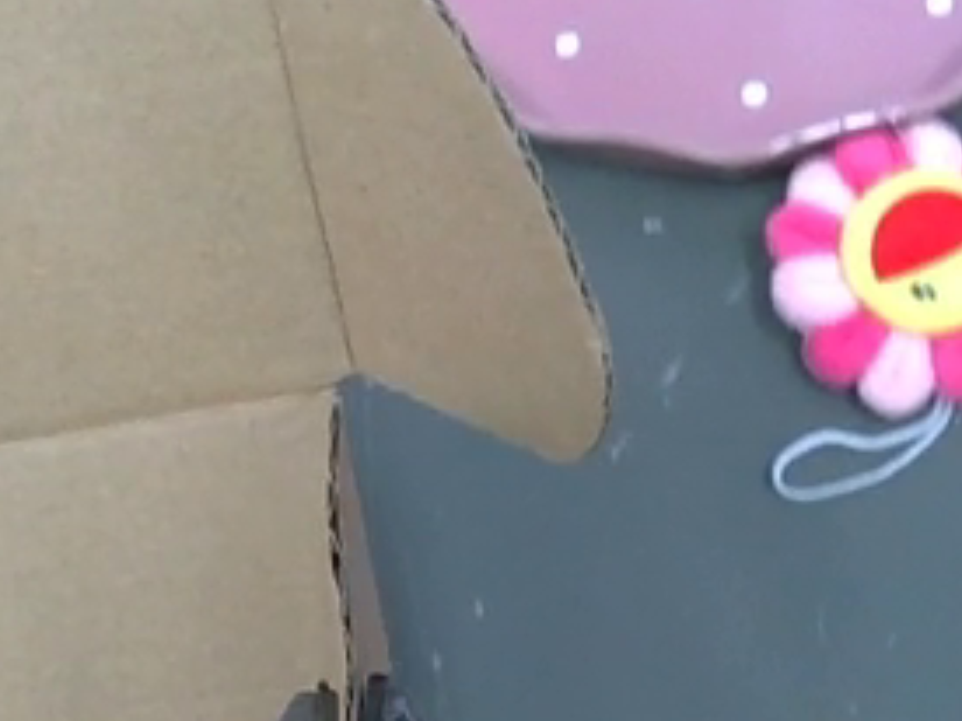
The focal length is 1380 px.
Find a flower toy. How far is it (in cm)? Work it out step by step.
Position in the image: (928, 274)
Endpoints: (924, 120), (934, 439)
Size in pixels = √((934 − 924)² + (439 − 120)²) = 319 px
Real size ≈ 7.5 cm
Depth = focal length × real size ÷ size in pixels = 1380 × 7.5 ÷ 319 = 32.4 cm
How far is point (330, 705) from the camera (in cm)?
14.3
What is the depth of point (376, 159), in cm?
15.5
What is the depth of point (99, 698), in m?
0.184
